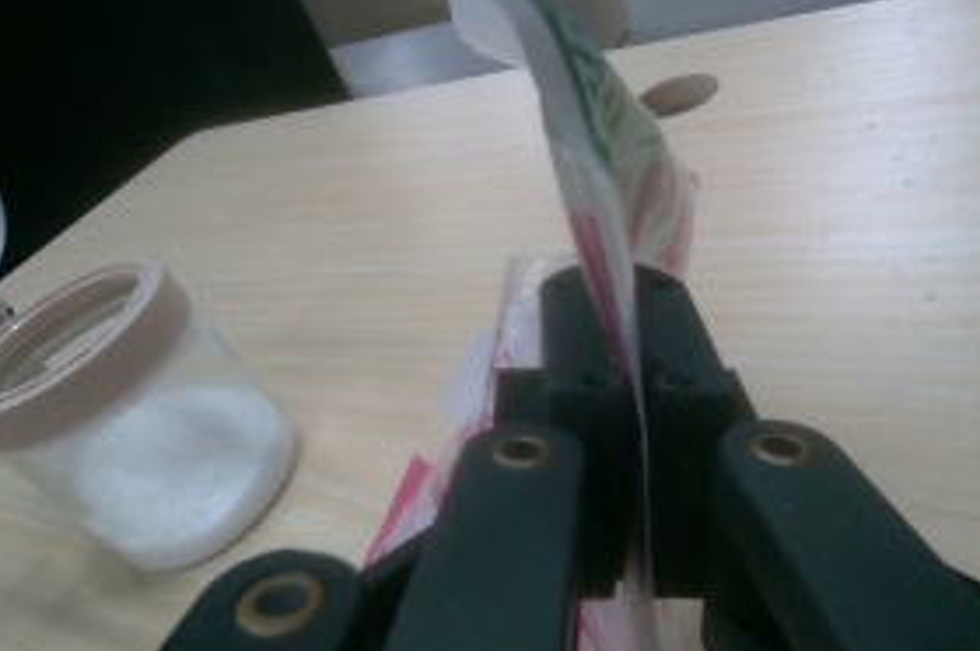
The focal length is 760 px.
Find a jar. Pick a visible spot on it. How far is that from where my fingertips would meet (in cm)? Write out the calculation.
Where the fingertips would meet: pixel (592, 331), depth ≈ 11.2 cm
Jar: pixel (110, 397), depth ≈ 23.8 cm
Forward = object depth - fingertip depth = 23.8 - 11.2 = 12.6 cm
Right of the fingertips ≈ -14.2 cm
Down from the fingertips ≈ 3.0 cm
Distance = √(forward² + right² + down²) = √(12.6² + (-14.2)² + 3.0²) = 19.2 cm
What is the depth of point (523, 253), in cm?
36.4
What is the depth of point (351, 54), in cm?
206.8
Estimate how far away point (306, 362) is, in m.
0.36
